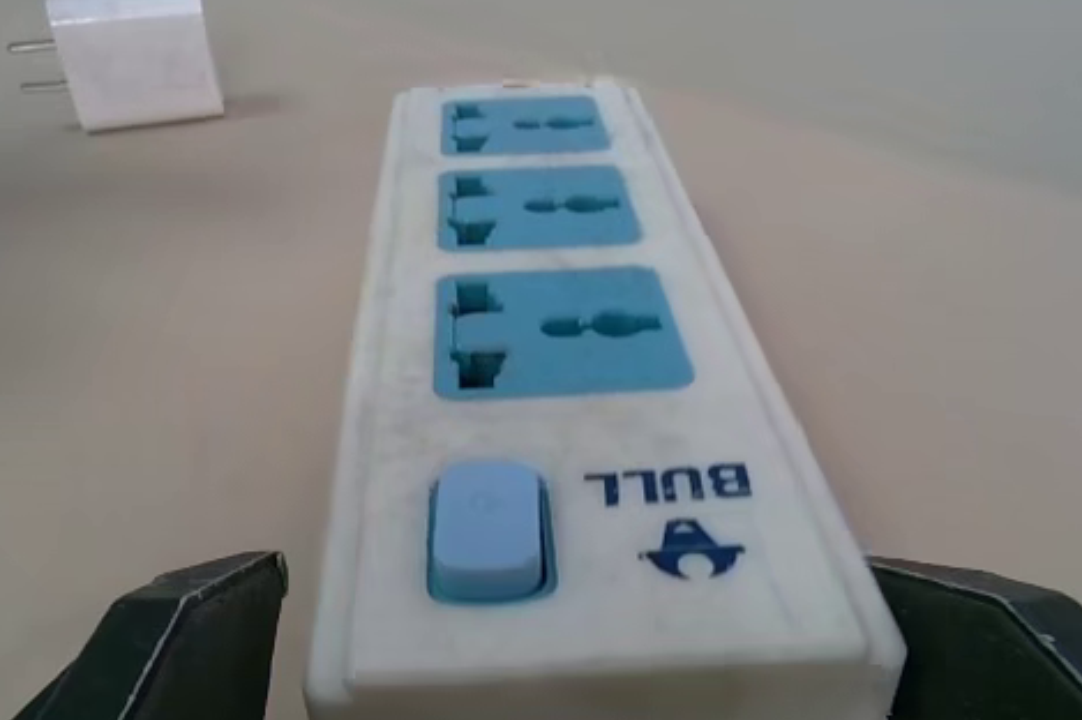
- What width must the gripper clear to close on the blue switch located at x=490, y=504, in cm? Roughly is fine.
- 1 centimetre
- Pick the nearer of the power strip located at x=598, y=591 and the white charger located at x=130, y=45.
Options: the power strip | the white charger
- the power strip
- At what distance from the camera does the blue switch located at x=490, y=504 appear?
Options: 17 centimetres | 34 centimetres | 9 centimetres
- 9 centimetres
